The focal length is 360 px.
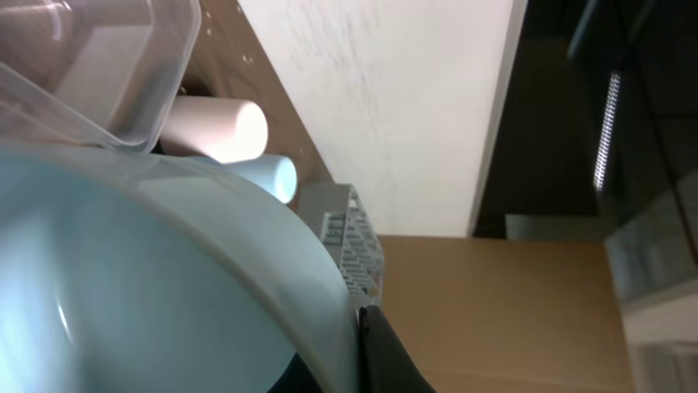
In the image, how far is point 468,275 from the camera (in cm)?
111.5

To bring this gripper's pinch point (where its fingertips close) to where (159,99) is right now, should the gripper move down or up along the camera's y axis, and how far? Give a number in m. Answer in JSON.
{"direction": "up", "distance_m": 0.095}

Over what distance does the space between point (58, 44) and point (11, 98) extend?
12.6 cm

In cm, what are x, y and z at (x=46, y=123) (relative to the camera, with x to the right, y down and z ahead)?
(-15.5, -3.7, 17.8)

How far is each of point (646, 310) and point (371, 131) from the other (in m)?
2.53

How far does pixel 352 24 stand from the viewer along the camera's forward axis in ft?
1.59

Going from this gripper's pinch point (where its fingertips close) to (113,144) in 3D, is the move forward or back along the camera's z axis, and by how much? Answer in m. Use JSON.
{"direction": "forward", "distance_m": 0.092}

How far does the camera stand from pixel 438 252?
3.837 feet

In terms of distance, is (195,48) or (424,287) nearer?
(195,48)

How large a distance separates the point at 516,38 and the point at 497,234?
78.8 cm

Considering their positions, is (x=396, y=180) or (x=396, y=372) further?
(x=396, y=180)

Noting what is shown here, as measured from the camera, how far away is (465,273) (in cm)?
111.9

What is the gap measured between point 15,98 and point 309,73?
46.1 centimetres

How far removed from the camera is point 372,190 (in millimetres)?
940

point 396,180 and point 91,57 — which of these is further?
point 396,180

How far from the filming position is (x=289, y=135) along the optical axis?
0.64m

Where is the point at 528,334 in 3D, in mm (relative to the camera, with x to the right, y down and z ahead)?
(502, 389, 998)

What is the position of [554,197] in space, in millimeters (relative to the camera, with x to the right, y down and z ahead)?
(645, -1, 1118)

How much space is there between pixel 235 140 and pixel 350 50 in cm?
27.7

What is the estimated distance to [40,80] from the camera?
0.781 feet

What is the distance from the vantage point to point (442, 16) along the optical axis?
46.6 cm

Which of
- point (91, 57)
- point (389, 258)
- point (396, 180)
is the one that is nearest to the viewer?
point (91, 57)

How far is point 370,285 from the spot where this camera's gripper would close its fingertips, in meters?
0.86

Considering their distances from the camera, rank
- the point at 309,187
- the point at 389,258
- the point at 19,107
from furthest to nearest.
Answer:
the point at 389,258 > the point at 309,187 > the point at 19,107

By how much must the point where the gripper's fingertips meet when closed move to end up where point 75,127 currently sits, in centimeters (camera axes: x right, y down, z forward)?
(-13.5, -6.8, 7.7)

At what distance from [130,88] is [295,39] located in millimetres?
338

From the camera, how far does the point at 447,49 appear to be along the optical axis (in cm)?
51.3
